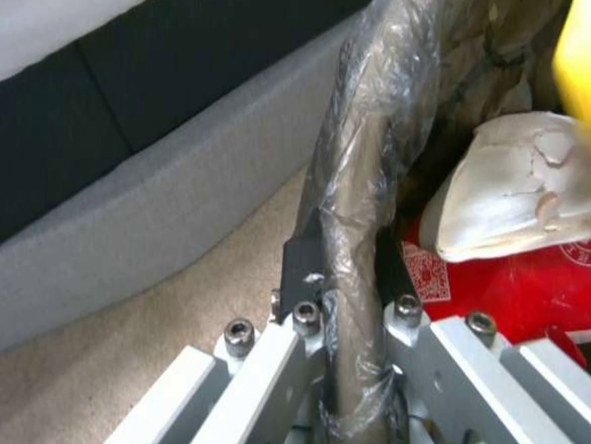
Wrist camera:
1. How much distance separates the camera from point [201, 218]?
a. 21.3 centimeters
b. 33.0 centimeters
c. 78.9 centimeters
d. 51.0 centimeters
d.
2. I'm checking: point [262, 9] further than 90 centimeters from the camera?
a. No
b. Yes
a.
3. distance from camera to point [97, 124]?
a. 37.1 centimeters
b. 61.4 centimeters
a.
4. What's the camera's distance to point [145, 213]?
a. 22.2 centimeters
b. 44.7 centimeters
b.
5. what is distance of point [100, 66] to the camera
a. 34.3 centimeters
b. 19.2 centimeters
a.
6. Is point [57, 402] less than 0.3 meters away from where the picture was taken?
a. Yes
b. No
b.
